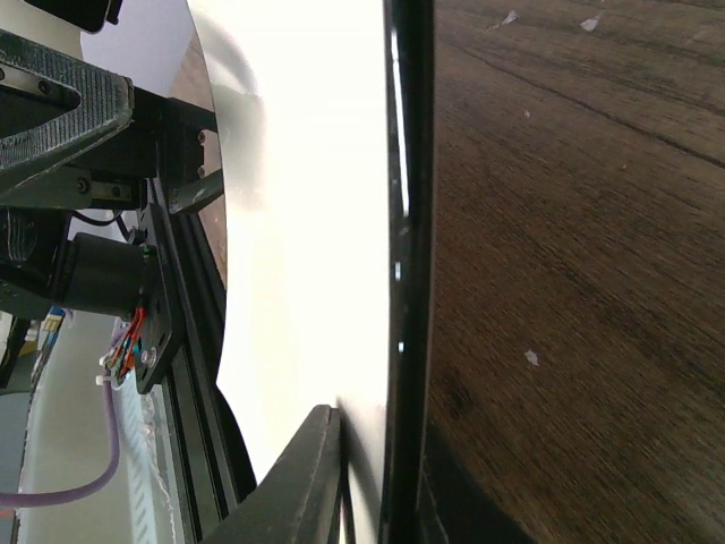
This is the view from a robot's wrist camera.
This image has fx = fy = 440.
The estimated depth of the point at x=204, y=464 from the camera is 0.248 m.
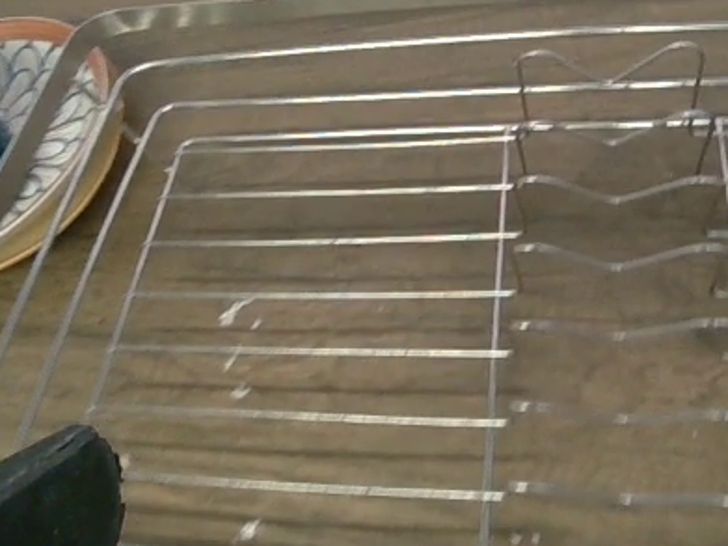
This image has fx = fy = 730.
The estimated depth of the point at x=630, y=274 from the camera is 0.351 m.
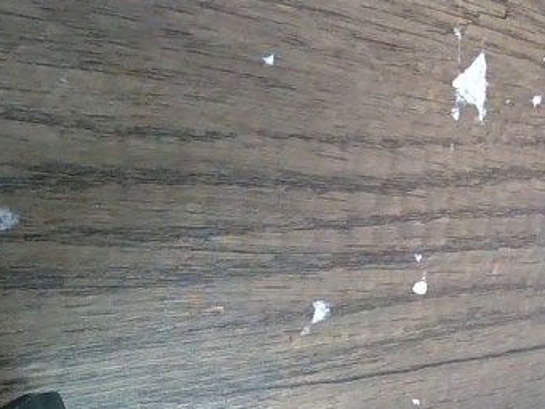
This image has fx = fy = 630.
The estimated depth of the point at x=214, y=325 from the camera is 0.129 m.
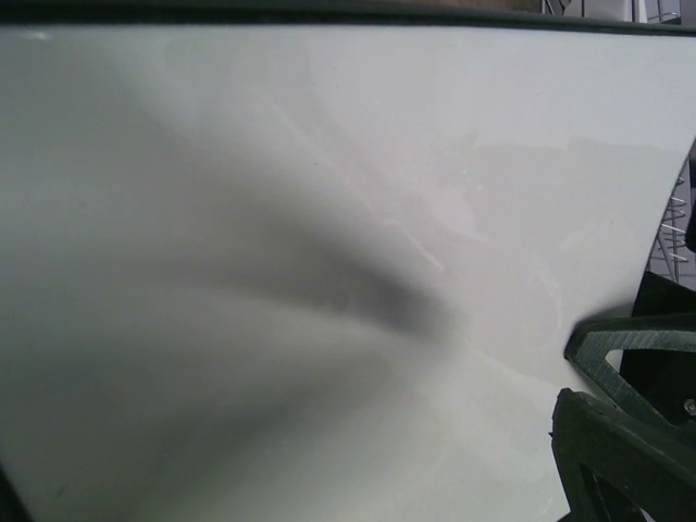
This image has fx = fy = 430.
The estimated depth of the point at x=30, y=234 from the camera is 0.076 m.
